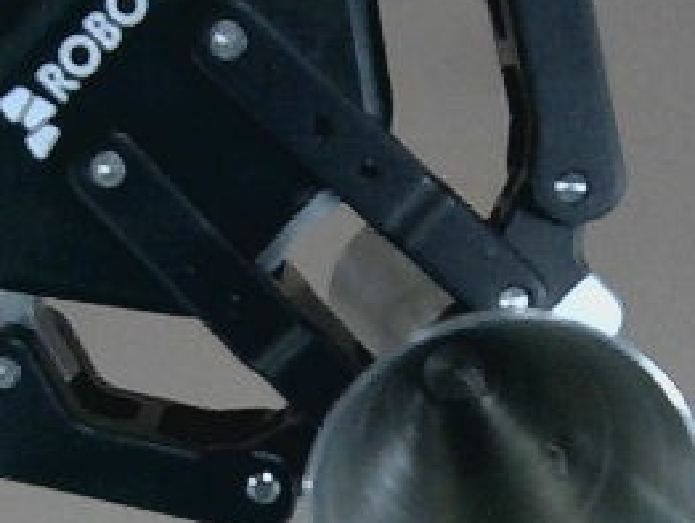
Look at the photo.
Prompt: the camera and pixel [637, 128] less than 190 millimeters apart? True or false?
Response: False

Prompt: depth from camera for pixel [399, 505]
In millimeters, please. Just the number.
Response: 173

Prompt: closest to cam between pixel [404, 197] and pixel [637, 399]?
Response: pixel [637, 399]

